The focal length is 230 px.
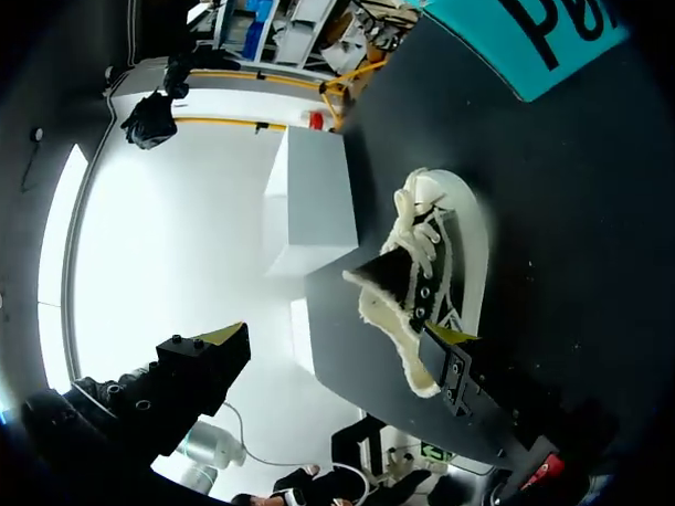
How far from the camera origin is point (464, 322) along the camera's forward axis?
20.0cm

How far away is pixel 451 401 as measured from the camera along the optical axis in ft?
0.233

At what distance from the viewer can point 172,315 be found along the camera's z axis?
1.253 metres

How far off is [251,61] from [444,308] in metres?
2.398

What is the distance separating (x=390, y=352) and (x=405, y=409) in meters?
0.105

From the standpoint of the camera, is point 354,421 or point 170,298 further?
point 354,421

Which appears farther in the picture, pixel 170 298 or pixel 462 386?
pixel 170 298

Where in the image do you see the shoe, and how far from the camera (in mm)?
(435, 271), 200 mm

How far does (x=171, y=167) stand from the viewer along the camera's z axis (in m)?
1.439

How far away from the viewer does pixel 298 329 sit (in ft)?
4.736

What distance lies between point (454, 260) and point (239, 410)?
1.707m

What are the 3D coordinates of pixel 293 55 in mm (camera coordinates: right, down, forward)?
(-404, -1801, 1542)

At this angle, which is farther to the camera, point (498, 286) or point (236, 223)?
point (236, 223)

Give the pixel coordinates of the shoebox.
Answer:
[523, 29]

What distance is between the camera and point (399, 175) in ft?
1.132

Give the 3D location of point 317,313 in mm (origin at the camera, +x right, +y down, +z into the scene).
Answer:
(-60, 182, 689)

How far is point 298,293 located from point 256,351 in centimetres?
52.4

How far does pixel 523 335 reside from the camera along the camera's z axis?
16.2 cm

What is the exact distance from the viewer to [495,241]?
0.200 meters
